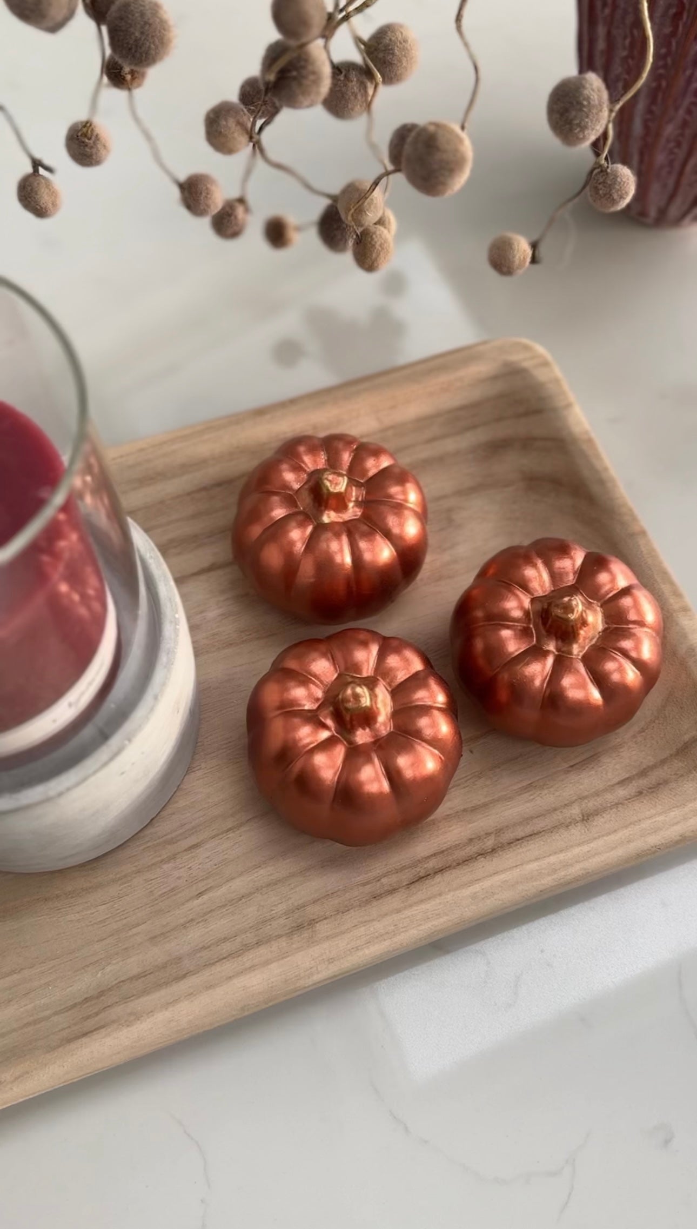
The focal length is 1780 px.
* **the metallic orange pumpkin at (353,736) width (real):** 7cm
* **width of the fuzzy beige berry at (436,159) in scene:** 2cm
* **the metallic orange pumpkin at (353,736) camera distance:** 61cm
